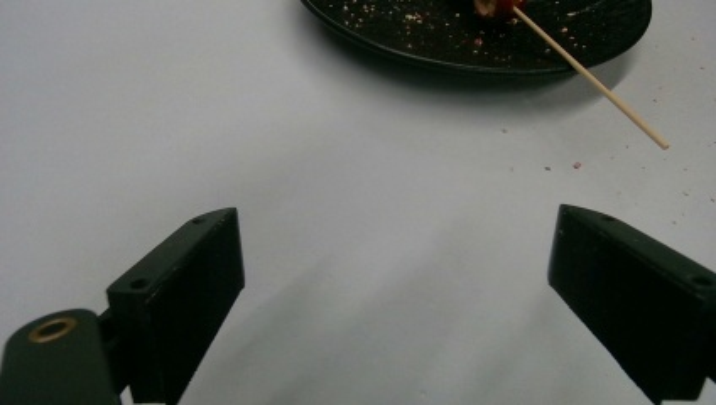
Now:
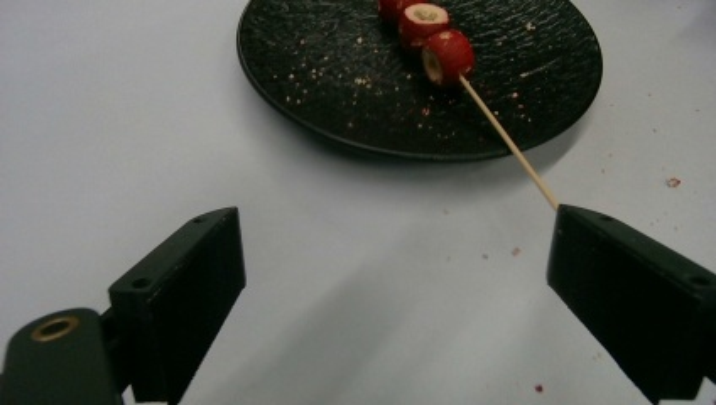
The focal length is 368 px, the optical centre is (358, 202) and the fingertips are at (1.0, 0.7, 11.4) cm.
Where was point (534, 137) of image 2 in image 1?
[592, 57]
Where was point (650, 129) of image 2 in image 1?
[698, 66]
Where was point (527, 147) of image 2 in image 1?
[589, 65]
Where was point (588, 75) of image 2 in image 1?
[638, 9]
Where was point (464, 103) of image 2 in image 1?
[514, 36]
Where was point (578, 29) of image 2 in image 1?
out of view
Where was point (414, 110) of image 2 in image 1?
[467, 41]
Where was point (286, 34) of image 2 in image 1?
out of view
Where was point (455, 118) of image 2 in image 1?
[508, 48]
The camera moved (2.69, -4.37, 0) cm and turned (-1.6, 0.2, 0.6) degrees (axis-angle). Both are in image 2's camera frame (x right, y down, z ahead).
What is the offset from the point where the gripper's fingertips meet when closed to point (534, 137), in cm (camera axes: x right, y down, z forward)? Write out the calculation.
Match in image 1: (592, 57)
Lens distortion: small
With the camera's turn undone = (592, 57) rotated by (1.6, -0.2, -0.6) degrees = (591, 43)
Shift in y = 43 − 137 = -94 px
Pixels from centre = 43 − 202 = -159 px
Depth = (focal length × move down − pixels from centre × move ahead) / shift = (368 × (-4.37) − (-159) × 0) / (-94) = (-1608.16 − 0) / (-94) = -1608.16 / (-94) = 17.1 cm
Right of the camera = (x − centre x) × depth / focal length = (534 − 358) × 17.1 / 368 = 8.2 cm
Down from the camera = (y − centre y) × depth / focal length = (137 − 202) × 17.1 / 368 = -3.0 cm
Offset = (right, down, depth) − fingertips = (8.2, -3.0, 17.1) − (1.0, 0.7, 11.4) = (7.2, -3.7, 5.7) cm
Between the fingers? no
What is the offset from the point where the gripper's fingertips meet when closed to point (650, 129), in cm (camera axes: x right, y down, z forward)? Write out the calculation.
Match in image 1: (698, 66)
Lens distortion: small
With the camera's turn undone = (698, 66) rotated by (1.6, -0.2, -0.6) degrees = (698, 51)
Shift in y = 51 − 129 = -78 px
Pixels from centre = 51 − 202 = -151 px
Depth = (focal length × move down − pixels from centre × move ahead) / shift = (368 × (-4.37) − (-151) × 0) / (-78) = (-1608.16 − 0) / (-78) = -1608.16 / (-78) = 20.6 cm
Right of the camera ≈ 16.6 cm
Down from the camera ≈ -4.2 cm
Offset = (right, down, depth) − fingertips = (16.6, -4.2, 20.6) − (1.0, 0.7, 11.4) = (15.6, -4.9, 9.2) cm
Between the fingers? no
